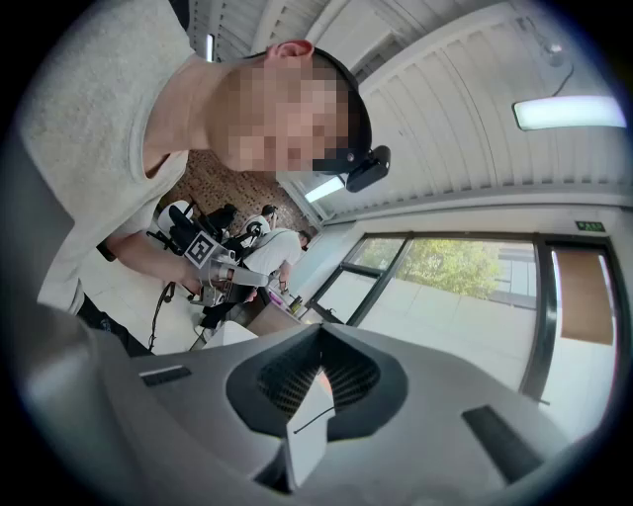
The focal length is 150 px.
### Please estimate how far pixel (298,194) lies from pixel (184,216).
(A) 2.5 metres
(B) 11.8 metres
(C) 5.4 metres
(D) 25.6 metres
A

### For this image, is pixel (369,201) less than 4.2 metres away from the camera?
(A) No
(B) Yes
B

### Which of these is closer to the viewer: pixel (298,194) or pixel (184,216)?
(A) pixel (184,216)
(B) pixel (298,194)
A

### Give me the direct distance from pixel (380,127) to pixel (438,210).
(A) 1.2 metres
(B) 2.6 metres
A

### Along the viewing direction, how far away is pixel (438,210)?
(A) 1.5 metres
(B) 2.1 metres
A

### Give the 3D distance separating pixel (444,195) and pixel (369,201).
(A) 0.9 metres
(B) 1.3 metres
B

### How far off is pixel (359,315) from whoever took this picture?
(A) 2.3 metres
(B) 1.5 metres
B

